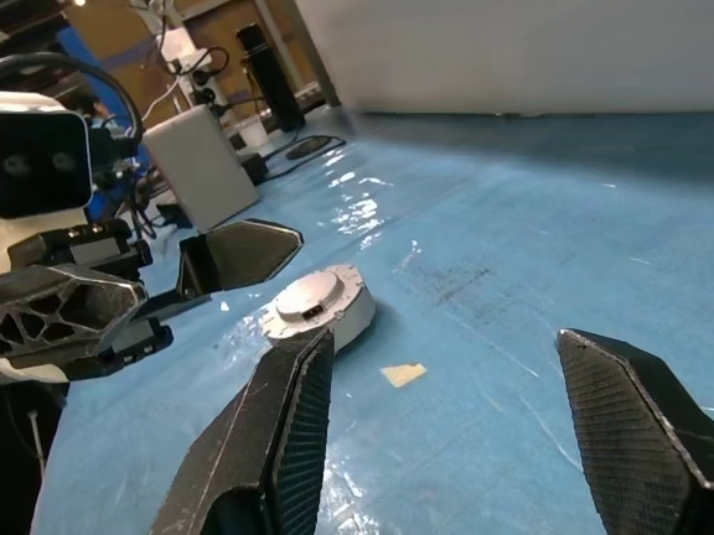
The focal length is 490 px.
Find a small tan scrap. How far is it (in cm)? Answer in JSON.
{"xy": [404, 373], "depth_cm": 31.8}
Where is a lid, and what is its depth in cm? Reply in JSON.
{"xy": [319, 306], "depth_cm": 33.7}
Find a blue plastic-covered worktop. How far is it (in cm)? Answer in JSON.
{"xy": [521, 249], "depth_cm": 38.3}
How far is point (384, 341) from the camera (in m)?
0.356
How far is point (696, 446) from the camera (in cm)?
6.4
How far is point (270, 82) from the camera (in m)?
1.031
